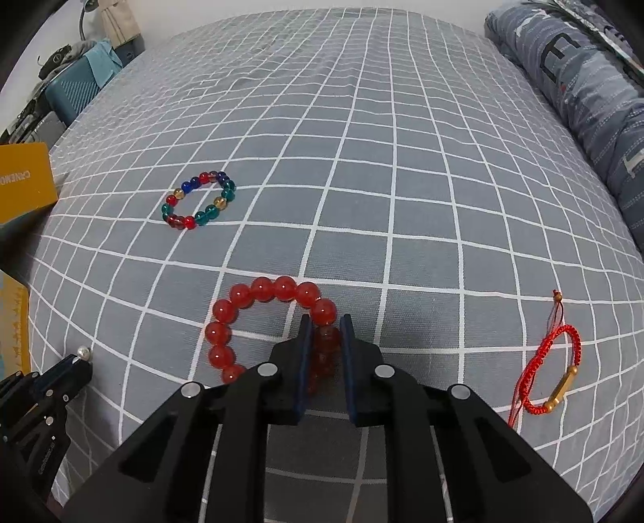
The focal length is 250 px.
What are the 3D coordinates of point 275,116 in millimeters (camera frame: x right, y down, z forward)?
(-61, -166, 244)

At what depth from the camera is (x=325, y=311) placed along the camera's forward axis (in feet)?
0.417

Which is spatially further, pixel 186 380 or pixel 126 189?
pixel 126 189

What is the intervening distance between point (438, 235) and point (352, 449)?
0.470ft

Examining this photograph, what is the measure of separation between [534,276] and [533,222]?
2.42 inches

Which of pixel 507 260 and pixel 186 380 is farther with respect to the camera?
pixel 507 260

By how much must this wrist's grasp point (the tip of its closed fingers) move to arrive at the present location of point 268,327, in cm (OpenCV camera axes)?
(-3.5, 0.0, 0.3)

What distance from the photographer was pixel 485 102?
11.37 inches

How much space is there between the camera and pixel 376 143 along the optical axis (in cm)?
21.4

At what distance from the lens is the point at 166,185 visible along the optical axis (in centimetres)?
19.3

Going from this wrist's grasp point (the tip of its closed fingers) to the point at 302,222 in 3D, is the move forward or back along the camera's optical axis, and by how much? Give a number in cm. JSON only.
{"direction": "forward", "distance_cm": 3.6}

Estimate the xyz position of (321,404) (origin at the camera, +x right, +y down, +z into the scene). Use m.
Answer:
(-0.004, 0.072, 0.111)

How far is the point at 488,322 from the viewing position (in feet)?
0.418

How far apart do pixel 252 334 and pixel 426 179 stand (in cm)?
17.5

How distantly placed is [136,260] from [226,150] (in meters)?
0.134

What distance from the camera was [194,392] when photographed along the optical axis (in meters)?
0.059

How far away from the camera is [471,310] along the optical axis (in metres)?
0.132

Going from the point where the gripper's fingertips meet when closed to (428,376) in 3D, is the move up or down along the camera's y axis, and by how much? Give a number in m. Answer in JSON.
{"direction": "down", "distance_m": 0.025}

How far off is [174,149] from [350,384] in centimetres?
29.4

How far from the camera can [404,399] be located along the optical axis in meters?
0.061

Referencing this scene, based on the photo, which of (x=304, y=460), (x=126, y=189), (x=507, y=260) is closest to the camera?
(x=304, y=460)

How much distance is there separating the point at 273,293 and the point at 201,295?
48mm

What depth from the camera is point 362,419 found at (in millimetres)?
62

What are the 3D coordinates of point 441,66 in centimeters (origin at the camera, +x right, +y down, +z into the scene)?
(23.4, -41.0, 35.8)

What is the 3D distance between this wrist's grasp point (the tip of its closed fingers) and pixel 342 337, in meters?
0.030

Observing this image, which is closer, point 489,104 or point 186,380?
point 186,380

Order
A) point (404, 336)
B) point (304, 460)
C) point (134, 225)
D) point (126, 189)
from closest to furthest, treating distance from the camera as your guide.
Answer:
1. point (304, 460)
2. point (404, 336)
3. point (134, 225)
4. point (126, 189)
